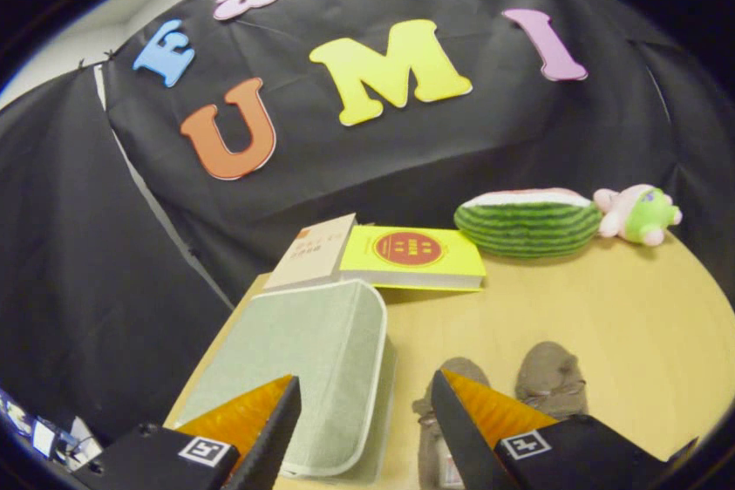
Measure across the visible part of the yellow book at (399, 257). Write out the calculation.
True size ~ 26.1 cm
Edge pixels: (342, 254), (482, 262)
Apparent size = sqrt((482 - 342)**2 + (262 - 254)**2) = 140 px
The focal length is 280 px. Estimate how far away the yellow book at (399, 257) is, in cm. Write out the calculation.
Depth = focal length * true size / apparent size = 280 * 26.1 / 140 = 52.2 cm
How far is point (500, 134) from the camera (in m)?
0.558
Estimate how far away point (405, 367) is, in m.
0.390
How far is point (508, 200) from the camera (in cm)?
44.7
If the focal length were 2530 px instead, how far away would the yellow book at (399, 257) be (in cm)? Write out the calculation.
Depth = focal length * true size / apparent size = 2530 * 26.1 / 140 = 471.7 cm
